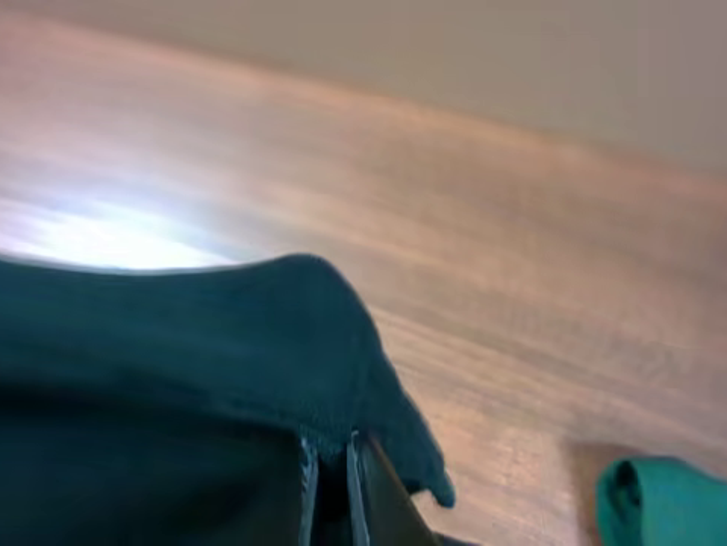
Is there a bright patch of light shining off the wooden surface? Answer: Yes, on the left side
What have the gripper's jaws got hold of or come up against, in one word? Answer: Fabric
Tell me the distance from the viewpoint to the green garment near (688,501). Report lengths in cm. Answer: 31.4 centimetres
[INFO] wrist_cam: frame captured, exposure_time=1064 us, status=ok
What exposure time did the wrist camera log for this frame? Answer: 1064 us
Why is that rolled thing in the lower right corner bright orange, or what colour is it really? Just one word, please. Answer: Green
